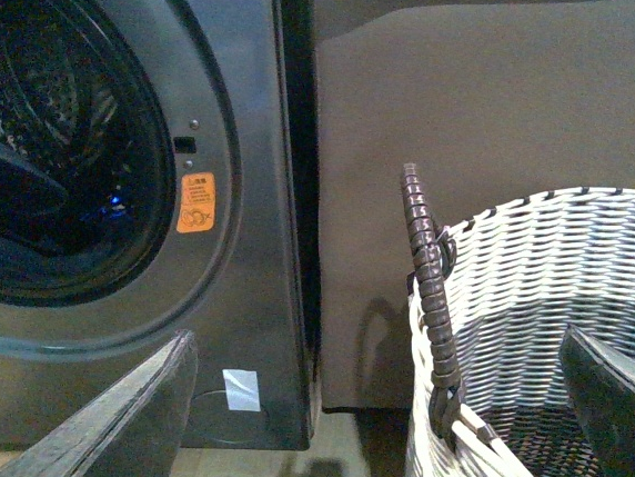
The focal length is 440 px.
Which object lies further away from the lens, the surface at column 374, row 459 or the surface at column 328, row 26?
the surface at column 374, row 459
depth of the surface at column 220, row 122
38 cm
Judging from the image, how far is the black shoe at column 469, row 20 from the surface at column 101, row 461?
no black shoe visible
For my depth test, please say which of the surface at column 614, row 259 and the basket handle is the farther object.
the surface at column 614, row 259
